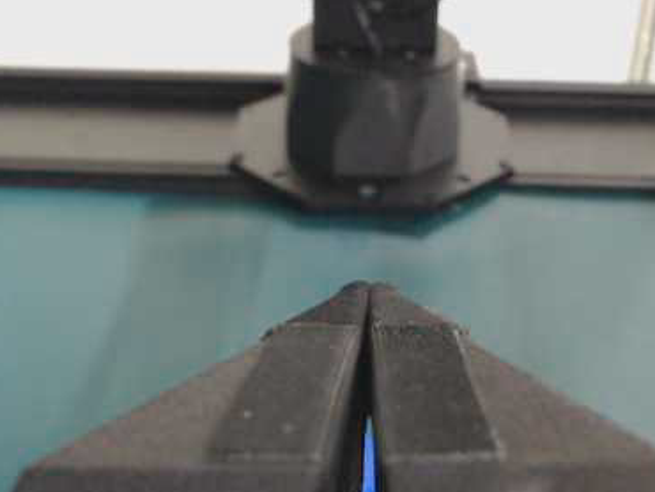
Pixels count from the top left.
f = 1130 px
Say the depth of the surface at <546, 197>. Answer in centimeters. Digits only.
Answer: 81.4
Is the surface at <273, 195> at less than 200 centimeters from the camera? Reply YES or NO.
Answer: YES.
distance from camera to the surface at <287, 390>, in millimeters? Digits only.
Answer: 107
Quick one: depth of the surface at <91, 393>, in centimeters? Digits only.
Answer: 62.5
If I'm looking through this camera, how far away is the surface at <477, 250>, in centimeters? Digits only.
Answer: 74.8
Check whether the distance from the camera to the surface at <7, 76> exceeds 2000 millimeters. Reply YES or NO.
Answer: NO.
